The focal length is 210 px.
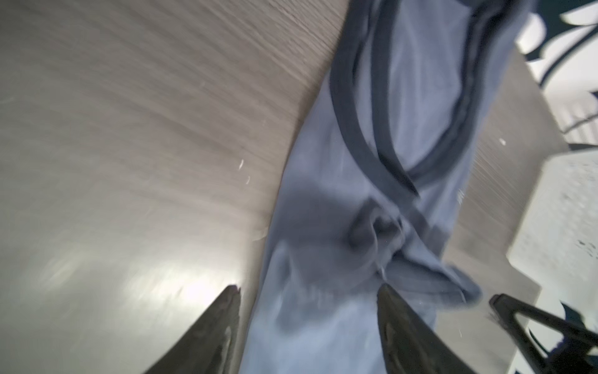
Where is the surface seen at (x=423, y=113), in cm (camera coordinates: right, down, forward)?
(12.8, -6.7, 22.5)

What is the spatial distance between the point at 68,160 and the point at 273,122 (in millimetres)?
120

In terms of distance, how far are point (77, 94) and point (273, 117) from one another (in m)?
0.111

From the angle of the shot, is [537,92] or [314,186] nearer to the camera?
[314,186]

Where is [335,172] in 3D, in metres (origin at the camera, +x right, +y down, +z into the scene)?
(0.028, -0.007, 0.188)

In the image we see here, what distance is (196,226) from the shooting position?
0.490 ft

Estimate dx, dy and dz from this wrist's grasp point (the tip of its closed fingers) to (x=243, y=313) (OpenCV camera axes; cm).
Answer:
(-5.1, 5.4, 8.2)

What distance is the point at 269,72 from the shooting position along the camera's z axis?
0.503ft

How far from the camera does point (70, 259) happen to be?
0.124 meters

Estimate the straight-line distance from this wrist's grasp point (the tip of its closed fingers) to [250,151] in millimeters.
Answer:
103

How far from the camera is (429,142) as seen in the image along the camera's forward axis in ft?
0.776

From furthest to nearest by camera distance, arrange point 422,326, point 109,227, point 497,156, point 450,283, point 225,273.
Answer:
point 497,156 → point 450,283 → point 225,273 → point 109,227 → point 422,326

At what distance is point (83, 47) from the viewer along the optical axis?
112 mm

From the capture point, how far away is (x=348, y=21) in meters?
0.172

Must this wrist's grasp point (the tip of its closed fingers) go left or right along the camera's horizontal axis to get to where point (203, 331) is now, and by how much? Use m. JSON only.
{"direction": "left", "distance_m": 0.031}

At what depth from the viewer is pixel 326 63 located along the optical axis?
0.559ft

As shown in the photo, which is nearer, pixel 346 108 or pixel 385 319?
pixel 385 319

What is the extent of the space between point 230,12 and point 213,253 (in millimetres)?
158

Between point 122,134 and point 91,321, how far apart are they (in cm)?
11.3

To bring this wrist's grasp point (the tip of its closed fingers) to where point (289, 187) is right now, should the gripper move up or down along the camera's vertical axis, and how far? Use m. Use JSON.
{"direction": "up", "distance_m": 0.045}

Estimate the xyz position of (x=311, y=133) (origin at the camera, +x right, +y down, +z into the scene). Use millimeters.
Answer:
(6, -36, 175)

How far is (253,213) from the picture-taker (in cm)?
16.5

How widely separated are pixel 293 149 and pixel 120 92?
11.3 centimetres

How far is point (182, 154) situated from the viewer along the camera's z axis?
0.139 meters

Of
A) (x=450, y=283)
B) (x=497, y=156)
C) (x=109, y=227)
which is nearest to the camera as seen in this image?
(x=109, y=227)

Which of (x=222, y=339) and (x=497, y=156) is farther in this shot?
(x=497, y=156)

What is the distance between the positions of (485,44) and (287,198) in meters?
0.276
